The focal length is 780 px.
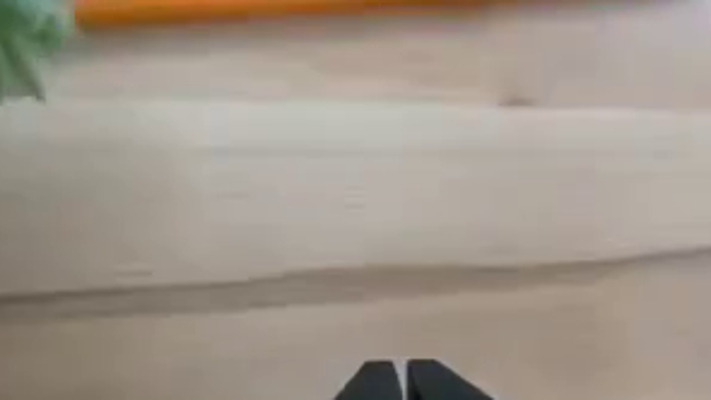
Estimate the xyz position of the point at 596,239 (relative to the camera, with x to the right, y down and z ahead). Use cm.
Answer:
(5.8, 1.0, 19.1)

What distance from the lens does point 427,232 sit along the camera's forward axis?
0.574 ft

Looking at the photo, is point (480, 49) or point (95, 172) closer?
point (95, 172)

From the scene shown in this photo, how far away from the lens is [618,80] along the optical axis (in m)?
0.206

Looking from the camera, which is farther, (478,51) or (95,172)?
(478,51)

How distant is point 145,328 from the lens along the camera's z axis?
5.82 inches

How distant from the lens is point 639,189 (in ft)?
0.656

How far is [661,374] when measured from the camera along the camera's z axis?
0.188 m

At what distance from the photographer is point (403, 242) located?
17.2 centimetres

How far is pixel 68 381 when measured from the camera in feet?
0.460

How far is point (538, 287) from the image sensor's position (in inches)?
7.15

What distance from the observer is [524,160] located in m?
0.189

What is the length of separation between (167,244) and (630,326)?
11.1cm

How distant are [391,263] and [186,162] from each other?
0.159 feet

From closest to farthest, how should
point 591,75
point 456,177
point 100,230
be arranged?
point 100,230
point 456,177
point 591,75

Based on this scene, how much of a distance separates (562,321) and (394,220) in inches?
1.86

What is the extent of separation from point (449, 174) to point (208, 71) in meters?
0.058

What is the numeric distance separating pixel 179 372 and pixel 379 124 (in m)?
0.070

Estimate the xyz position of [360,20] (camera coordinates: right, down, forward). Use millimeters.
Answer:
(1, -41, 183)

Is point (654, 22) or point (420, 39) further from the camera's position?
point (654, 22)

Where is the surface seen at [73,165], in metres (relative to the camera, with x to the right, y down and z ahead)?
(-0.055, -0.007, 0.151)

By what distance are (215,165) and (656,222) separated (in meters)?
0.112

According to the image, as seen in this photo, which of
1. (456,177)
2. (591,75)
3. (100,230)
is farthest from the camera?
(591,75)
